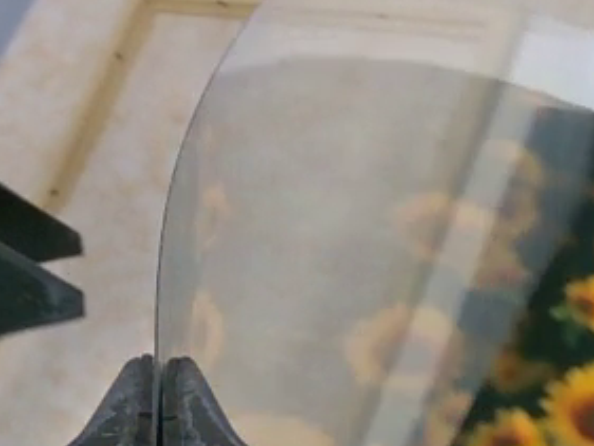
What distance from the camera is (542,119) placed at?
59.0 centimetres

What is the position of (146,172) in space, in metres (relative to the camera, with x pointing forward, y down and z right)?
(0.714, -0.040, -0.120)

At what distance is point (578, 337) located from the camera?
1.725 feet

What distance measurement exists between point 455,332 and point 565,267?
0.237 feet

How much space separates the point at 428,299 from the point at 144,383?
0.455 meters

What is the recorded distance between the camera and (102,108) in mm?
764

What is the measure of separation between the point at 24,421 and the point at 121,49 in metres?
0.324

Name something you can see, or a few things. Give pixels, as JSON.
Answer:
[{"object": "clear sheet", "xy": [347, 220]}]

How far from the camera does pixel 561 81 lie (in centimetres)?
59.5

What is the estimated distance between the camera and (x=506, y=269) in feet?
1.833

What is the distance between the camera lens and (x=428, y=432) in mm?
537

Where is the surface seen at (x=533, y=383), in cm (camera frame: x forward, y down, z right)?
(52.5, 9.0, 13.0)

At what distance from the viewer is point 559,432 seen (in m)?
0.509

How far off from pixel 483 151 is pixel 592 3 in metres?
0.118

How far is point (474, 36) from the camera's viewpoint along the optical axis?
631 mm
